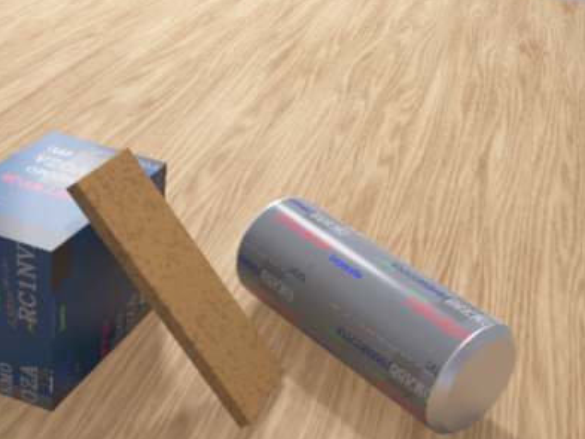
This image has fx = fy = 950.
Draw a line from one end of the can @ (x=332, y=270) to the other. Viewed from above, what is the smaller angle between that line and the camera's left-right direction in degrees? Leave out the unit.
50

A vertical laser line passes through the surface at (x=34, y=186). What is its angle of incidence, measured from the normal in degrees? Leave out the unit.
0

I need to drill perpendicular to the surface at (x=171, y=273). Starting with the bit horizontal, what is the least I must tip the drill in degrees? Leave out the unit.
44

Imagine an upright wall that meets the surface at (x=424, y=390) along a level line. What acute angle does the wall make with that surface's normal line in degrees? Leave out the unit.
85

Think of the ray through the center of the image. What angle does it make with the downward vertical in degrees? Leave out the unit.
63

